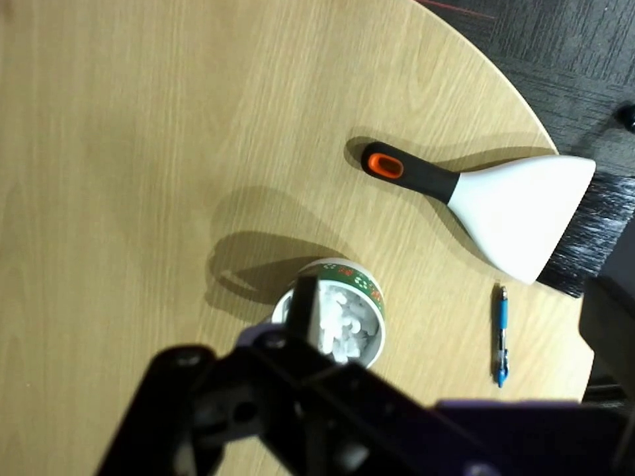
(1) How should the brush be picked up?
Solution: Grip it by its handle.
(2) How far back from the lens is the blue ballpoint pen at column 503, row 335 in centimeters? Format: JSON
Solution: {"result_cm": 56.3}
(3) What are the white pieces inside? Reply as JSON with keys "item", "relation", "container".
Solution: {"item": "white pieces", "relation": "in", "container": "cup"}
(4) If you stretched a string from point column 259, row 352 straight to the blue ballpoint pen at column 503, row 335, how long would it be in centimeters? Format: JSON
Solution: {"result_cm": 51.7}
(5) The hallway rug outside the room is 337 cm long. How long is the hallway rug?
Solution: 337 cm
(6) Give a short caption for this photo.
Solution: Gripper over a wooden table with household items
